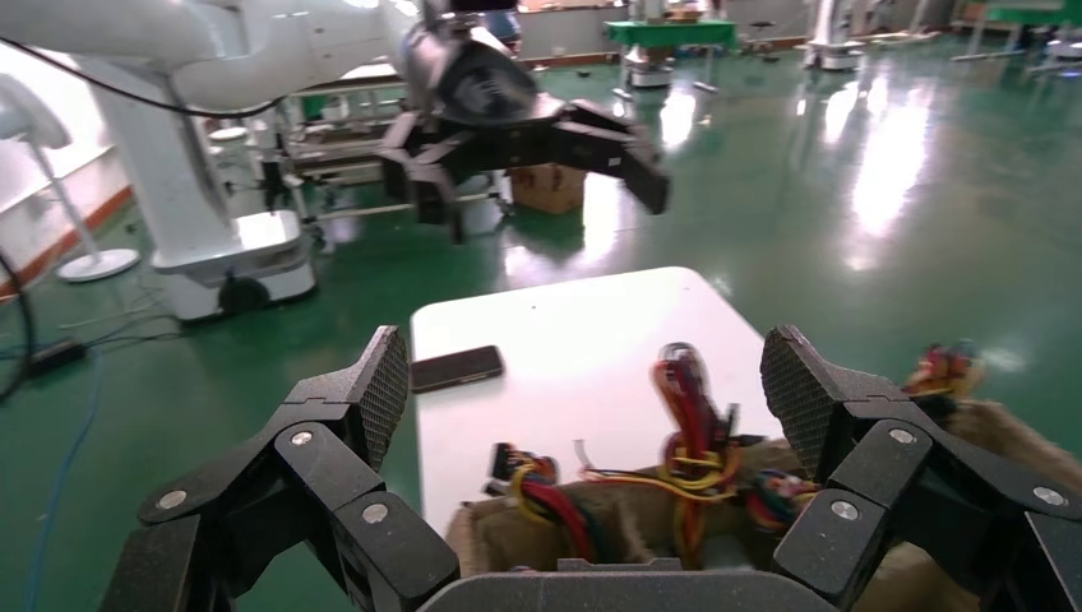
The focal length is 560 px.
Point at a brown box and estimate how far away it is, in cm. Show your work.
Position in the image: (546, 185)
Edges: (512, 189), (583, 189)
Apparent size = 583 - 512 = 71 px
Actual size ≈ 42.0 cm
Depth = focal length × actual size / apparent size = 560 × 42.0 / 71 = 331.3 cm
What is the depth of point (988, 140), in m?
4.119
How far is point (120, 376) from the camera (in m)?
2.072
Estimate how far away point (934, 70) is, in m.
6.142
